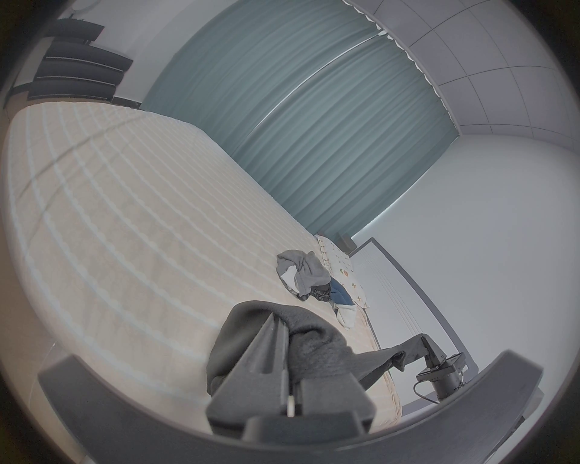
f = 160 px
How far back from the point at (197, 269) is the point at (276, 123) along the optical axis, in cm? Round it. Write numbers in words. One hundred eight centimetres.
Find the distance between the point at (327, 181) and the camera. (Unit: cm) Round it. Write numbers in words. One hundred sixty-six centimetres.
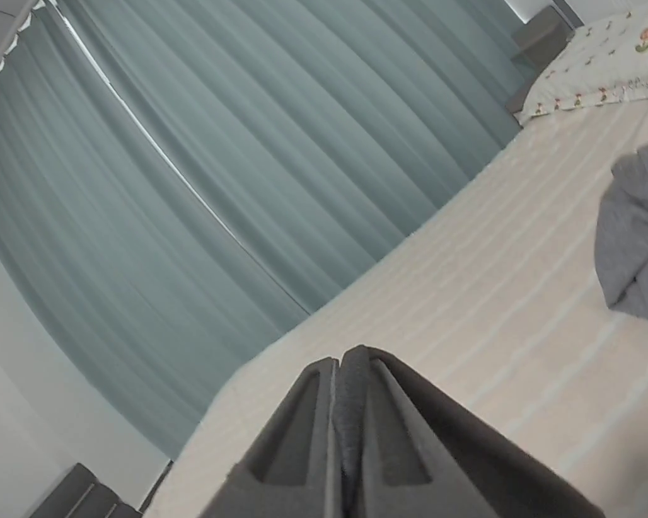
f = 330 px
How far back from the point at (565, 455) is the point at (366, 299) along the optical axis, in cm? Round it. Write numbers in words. Seventy-three centimetres.
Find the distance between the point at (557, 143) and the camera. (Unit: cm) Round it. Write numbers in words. Sixty-seven centimetres.
